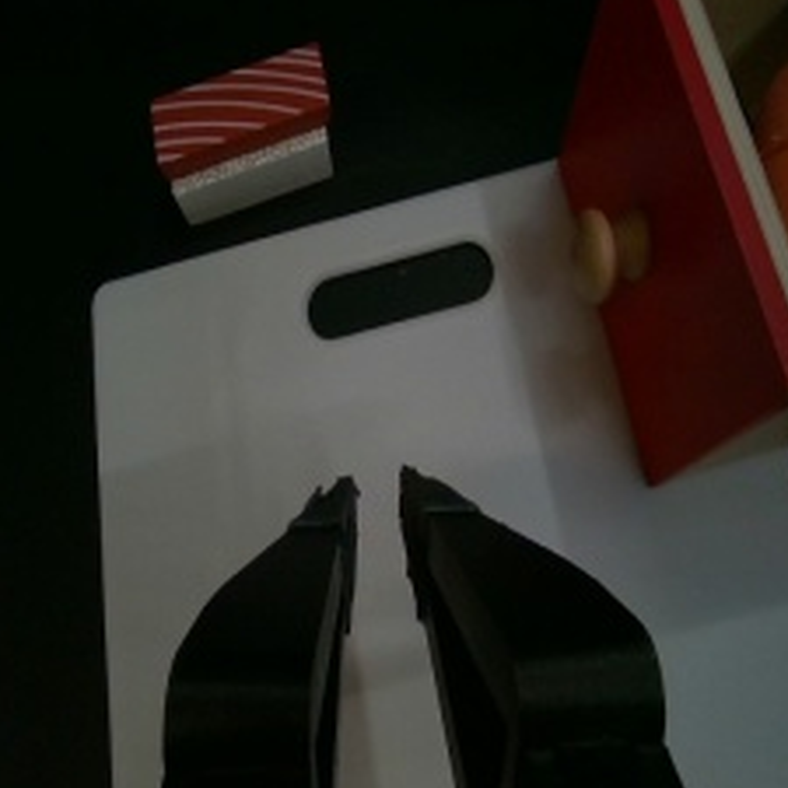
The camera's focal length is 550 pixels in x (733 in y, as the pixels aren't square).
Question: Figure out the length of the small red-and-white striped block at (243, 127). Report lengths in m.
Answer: close to 0.073 meters

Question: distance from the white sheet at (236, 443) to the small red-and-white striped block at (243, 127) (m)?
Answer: Approximately 0.100 meters.

